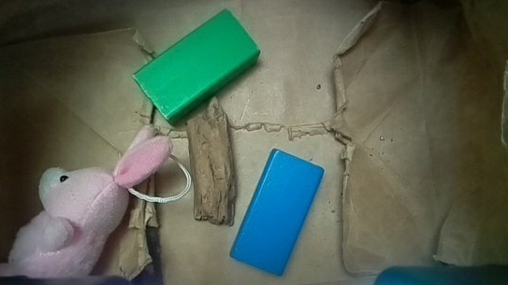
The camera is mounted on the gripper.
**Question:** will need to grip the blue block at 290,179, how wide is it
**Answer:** 0.029 m

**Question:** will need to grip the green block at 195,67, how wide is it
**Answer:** 0.031 m

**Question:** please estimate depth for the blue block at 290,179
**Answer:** 0.159 m

